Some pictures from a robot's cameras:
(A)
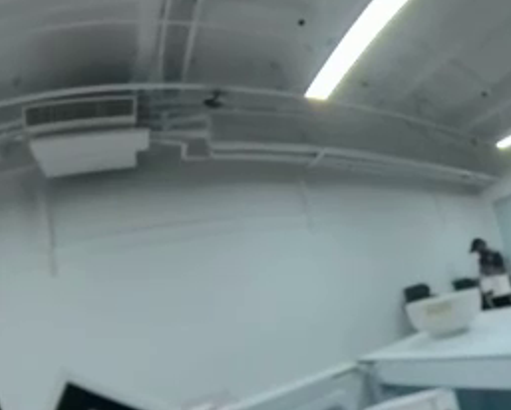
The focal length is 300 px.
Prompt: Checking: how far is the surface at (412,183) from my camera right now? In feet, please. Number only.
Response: 14.0

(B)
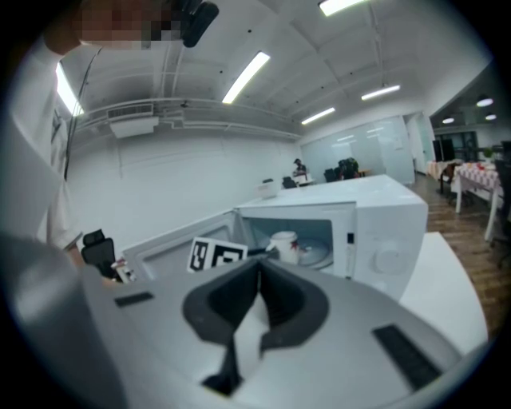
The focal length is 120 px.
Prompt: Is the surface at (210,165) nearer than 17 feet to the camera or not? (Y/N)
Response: Y.

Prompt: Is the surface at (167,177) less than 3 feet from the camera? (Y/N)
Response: N.

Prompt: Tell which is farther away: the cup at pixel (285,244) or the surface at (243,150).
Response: surface at (243,150)

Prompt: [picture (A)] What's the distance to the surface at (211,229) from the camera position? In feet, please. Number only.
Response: 11.1

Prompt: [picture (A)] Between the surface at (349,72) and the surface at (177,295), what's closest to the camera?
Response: surface at (177,295)

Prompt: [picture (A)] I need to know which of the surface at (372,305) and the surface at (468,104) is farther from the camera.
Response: surface at (468,104)

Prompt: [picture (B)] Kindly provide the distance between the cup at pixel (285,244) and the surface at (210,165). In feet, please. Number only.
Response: 10.7

